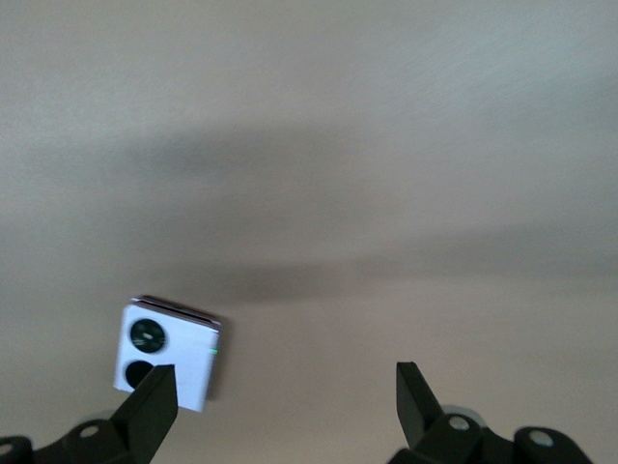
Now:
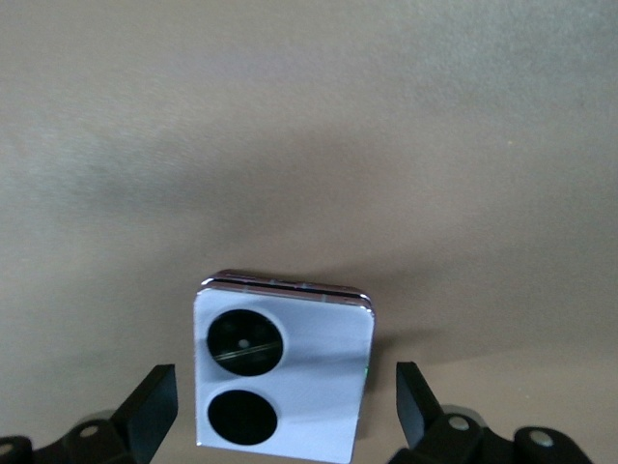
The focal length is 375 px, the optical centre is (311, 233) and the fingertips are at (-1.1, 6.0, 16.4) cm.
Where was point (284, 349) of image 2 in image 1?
[168, 343]
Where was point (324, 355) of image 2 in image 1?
[188, 349]
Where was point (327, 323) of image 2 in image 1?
[192, 333]
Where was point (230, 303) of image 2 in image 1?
[144, 314]
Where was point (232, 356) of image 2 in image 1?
[141, 342]
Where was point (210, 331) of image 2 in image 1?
[132, 327]
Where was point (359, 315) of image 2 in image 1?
[208, 332]
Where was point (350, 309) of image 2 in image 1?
[204, 328]
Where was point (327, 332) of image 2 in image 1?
[192, 337]
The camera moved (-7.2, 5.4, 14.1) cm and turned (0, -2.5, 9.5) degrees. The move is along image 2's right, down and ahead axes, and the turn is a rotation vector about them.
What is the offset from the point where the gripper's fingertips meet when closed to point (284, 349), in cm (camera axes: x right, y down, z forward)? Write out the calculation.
In image 1: (168, 343)
Lens distortion: small
Without the rotation = (168, 343) rotated by (0, 2.5, -9.5) degrees = (206, 362)
Disparity in x = 206 - 284 = -78 px
Pixels from centre = 206 - 311 = -105 px
Depth = (focal length · move right - pixels from centre · move ahead) / disparity = (375 · (-7.2) - (-105) · 14.1) / (-78) = (-2700 - (-1480.5)) / (-78) = -1219.5 / (-78) = 15.6 cm
Right of the camera = (x - centre x) · depth / focal length = (284 - 311) · 15.6 / 375 = -1.1 cm
Down from the camera = (y - centre y) · depth / focal length = (349 - 233) · 15.6 / 375 = 4.8 cm
Offset = (right, down, depth) - fingertips = (-1.1, 4.8, 15.6) - (-1.1, 6.0, 16.4) = (0.0, -1.2, -0.8) cm
Would the fingertips close on that exact spot? maybe
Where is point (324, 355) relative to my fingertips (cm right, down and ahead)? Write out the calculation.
In image 1: (188, 349)
Lens distortion: small
Without the rotation = (188, 349) rotated by (0, 2.5, -9.5) degrees = (226, 365)
Disparity in x = 226 - 324 = -98 px
Pixels from centre = 226 - 311 = -85 px
Depth = (focal length · move right - pixels from centre · move ahead) / disparity = (375 · (-7.2) - (-85) · 14.1) / (-98) = (-2700 - (-1198.5)) / (-98) = -1501.5 / (-98) = 15.3 cm
Right of the camera = (x - centre x) · depth / focal length = (324 - 311) · 15.3 / 375 = 0.5 cm
Down from the camera = (y - centre y) · depth / focal length = (355 - 233) · 15.3 / 375 = 5.0 cm
Offset = (right, down, depth) - fingertips = (0.5, 5.0, 15.3) - (-1.1, 6.0, 16.4) = (1.6, -1.0, -1.1) cm
Would the fingertips close on that exact spot? maybe
